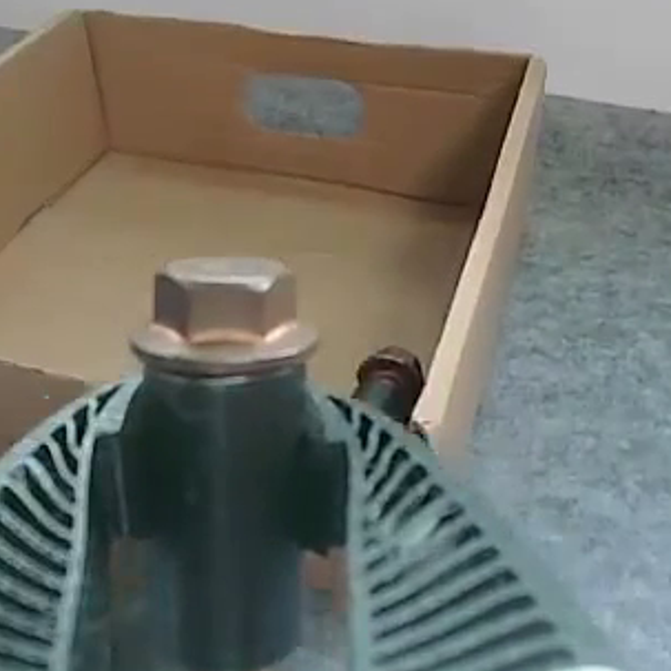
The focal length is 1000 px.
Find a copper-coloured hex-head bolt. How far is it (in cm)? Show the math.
Location: (226, 311)
Edges: (223, 257), (223, 375)
Span in the image = 375 - 257 = 118 px
Actual span ≈ 1.3 cm
Distance = focal length * actual span / span in the image = 1000 * 1.3 / 118 = 11.0 cm
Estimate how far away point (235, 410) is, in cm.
10.8
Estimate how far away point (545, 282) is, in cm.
36.0
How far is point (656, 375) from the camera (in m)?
0.32
